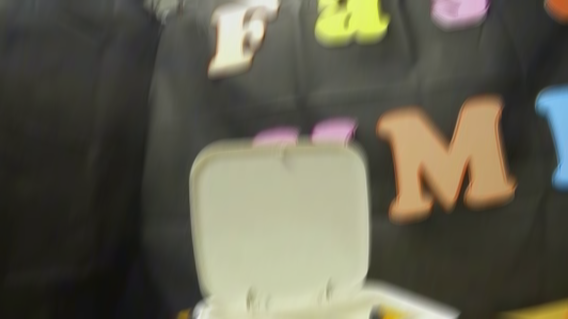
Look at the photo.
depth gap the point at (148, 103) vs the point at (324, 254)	715 millimetres
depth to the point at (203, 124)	992 millimetres
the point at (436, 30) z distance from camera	798 millimetres
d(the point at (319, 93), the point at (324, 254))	630 millimetres
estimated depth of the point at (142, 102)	1014 millimetres
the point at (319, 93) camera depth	890 millimetres
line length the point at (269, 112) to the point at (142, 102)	434 millimetres
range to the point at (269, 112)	928 millimetres
